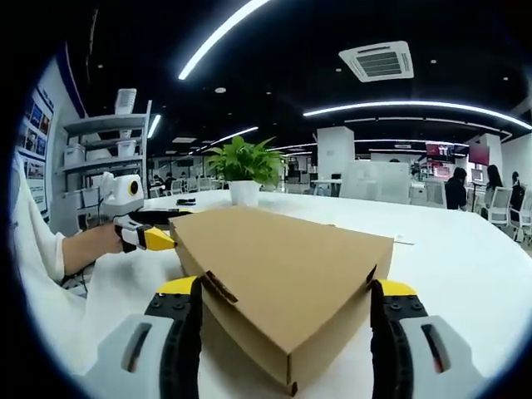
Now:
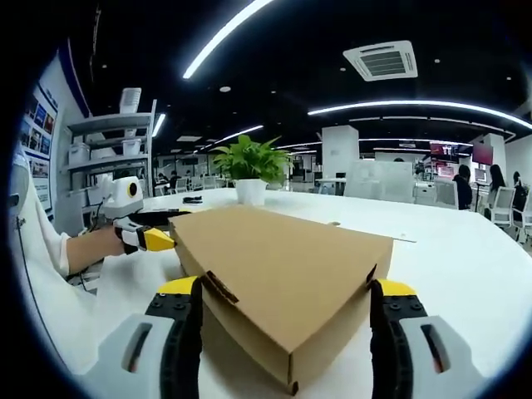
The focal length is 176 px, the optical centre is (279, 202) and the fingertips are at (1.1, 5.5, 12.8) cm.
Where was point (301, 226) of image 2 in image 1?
[299, 226]
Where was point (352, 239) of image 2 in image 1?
[351, 240]
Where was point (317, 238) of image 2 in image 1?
[315, 238]
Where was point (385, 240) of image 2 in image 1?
[385, 241]
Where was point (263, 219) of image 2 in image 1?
[261, 219]
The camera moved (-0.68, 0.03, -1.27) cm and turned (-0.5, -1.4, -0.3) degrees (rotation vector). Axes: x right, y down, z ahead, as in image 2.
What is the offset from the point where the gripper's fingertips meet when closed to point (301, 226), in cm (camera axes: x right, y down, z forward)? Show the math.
Match in image 1: (299, 226)
Lens distortion: small
Without the rotation = (299, 226) rotated by (0.5, 1.4, 0.3) degrees = (303, 225)
Parallax in x = 303 - 301 = 2 px, too small to triangulate
Depth by eye ≈ 20.3 cm
Right of the camera = (x - centre x) × depth / focal length = (301 - 279) × 20.3 / 176 = 2.5 cm
Down from the camera = (y - centre y) × depth / focal length = (226 - 202) × 20.3 / 176 = 2.8 cm
Offset = (right, down, depth) - fingertips = (2.5, 2.8, 20.3) - (1.1, 5.5, 12.8) = (1.4, -2.7, 7.5) cm
If I closed now, would that point be between the fingertips? no
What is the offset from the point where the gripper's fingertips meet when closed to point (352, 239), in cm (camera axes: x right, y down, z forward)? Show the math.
Match in image 1: (351, 240)
Lens distortion: small
Without the rotation = (351, 240) rotated by (0.5, 1.4, 0.3) degrees = (356, 239)
Parallax in x = 356 - 352 = 4 px, too small to triangulate
Depth by eye ≈ 15.4 cm
Right of the camera ≈ 6.9 cm
Down from the camera ≈ 3.6 cm
Offset = (right, down, depth) - fingertips = (6.9, 3.6, 15.4) - (1.1, 5.5, 12.8) = (5.8, -1.9, 2.6) cm
If I closed now, would that point be between the fingertips? no
